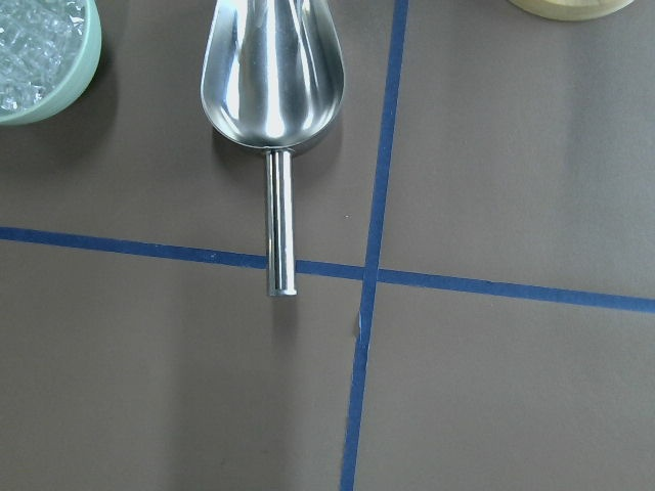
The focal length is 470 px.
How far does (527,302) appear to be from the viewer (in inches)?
13.65

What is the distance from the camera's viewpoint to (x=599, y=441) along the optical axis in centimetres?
34.2

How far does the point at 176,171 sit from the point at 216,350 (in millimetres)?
138

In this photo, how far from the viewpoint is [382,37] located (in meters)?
0.356

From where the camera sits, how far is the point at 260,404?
35.0 cm

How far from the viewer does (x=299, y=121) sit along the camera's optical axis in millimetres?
332

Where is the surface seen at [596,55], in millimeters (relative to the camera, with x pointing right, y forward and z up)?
(199, 351, 140)

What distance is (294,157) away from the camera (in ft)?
1.066

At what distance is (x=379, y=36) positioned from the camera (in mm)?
356

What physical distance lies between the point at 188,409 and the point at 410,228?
21.3cm

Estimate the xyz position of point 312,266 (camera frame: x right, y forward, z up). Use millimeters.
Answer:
(-12, 352, -17)

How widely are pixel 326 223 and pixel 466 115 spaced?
0.131 metres

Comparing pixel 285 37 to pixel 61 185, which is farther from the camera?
pixel 61 185

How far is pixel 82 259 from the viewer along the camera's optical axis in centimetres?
35.7

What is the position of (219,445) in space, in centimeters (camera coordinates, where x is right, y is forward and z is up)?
(-8.1, 35.0, -14.9)

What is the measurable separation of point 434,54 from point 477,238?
5.57 inches

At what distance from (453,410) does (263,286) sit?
0.166 metres

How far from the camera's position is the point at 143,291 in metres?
0.355

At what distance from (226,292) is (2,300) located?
17.1 cm
